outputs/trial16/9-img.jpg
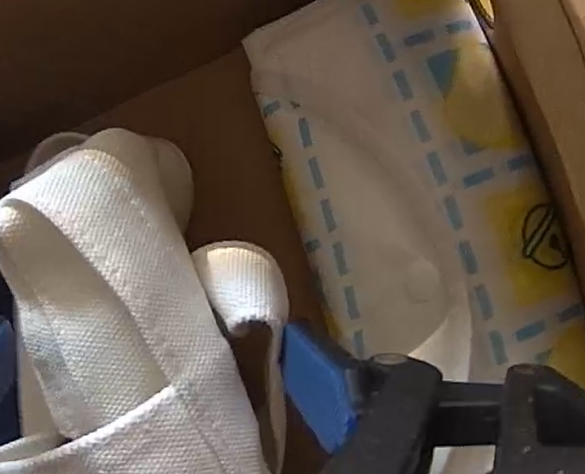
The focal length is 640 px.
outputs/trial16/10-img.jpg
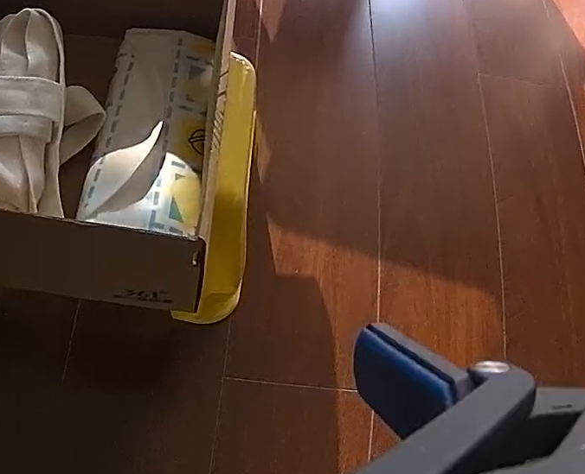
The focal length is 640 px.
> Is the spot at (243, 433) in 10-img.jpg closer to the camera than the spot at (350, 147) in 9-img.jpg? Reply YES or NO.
NO
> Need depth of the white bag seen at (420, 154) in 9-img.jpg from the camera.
~18.8 cm
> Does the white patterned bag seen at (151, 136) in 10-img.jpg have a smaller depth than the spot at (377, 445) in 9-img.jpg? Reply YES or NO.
NO
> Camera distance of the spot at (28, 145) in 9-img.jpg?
~23.7 cm
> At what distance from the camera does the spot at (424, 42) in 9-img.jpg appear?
~19.2 cm
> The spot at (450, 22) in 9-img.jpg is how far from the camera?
~19.3 cm
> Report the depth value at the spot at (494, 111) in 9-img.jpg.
~18.6 cm
